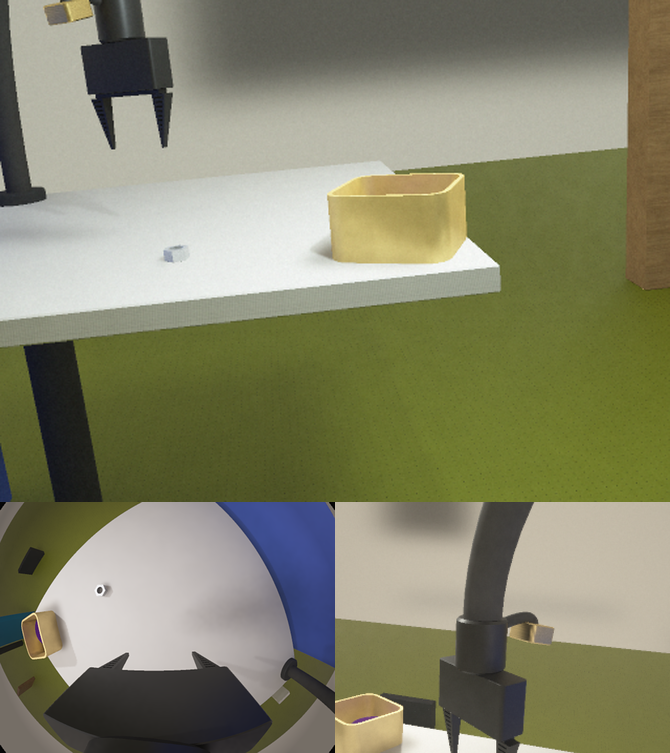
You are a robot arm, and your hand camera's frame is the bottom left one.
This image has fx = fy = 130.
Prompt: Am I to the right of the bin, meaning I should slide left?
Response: yes

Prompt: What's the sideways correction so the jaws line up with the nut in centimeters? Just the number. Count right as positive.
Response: -15.0

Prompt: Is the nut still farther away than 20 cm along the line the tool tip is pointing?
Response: no

